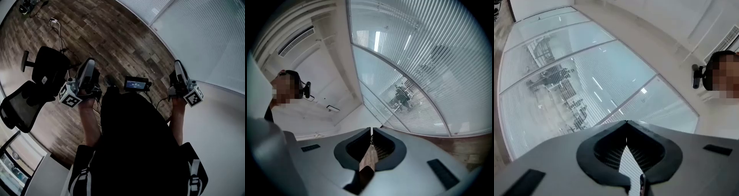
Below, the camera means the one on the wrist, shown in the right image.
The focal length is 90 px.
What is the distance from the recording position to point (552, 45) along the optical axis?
1175 mm

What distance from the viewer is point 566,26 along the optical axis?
145.4 cm

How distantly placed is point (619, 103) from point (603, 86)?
0.291 metres

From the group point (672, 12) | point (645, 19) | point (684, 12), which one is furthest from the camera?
point (645, 19)

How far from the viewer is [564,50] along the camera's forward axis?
117.4 centimetres

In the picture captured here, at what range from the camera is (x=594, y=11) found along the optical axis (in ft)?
6.505

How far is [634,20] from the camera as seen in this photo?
1824 mm

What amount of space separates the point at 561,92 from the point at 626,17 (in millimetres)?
2721

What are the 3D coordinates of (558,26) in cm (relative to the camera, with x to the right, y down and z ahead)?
(-140.9, -154.8, 140.7)

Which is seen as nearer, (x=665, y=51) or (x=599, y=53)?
(x=599, y=53)

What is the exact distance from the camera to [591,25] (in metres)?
1.599

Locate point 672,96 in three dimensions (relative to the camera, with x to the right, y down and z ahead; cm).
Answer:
(86.9, 1.1, 118.7)

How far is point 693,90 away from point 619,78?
1474mm

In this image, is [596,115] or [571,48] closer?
[596,115]

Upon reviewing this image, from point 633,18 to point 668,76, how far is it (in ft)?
6.595

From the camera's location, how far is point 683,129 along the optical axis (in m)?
0.992

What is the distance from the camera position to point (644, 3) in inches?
51.43

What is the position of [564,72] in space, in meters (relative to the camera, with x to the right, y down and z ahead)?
(-0.691, -0.312, 1.031)

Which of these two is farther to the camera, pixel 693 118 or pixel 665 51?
pixel 665 51

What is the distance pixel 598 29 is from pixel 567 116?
187.5 cm

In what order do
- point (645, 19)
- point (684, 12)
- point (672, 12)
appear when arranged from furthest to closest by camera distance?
point (645, 19), point (672, 12), point (684, 12)

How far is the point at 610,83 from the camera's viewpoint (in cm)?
108.8

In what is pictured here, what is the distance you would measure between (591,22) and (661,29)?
5.936 ft
